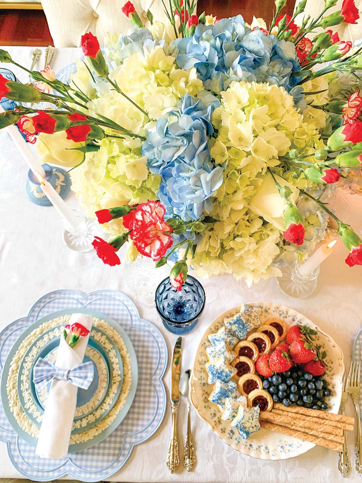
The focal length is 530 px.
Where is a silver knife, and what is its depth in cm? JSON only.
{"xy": [175, 406], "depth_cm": 91.2}
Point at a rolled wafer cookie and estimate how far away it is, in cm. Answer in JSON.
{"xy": [301, 436], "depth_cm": 87.8}
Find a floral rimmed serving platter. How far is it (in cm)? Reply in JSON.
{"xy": [263, 437], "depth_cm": 89.1}
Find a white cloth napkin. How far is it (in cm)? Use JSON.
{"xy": [63, 397], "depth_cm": 88.1}
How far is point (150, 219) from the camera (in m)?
0.651
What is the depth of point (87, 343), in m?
0.941
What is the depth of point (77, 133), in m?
0.640
